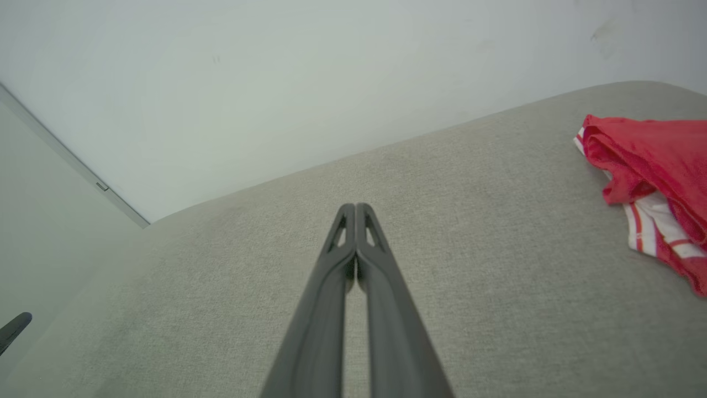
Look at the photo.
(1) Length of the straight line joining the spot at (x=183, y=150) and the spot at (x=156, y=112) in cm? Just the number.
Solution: 11.8
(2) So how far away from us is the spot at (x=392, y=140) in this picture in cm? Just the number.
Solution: 66.5
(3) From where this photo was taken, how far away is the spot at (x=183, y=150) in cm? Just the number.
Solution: 78.2
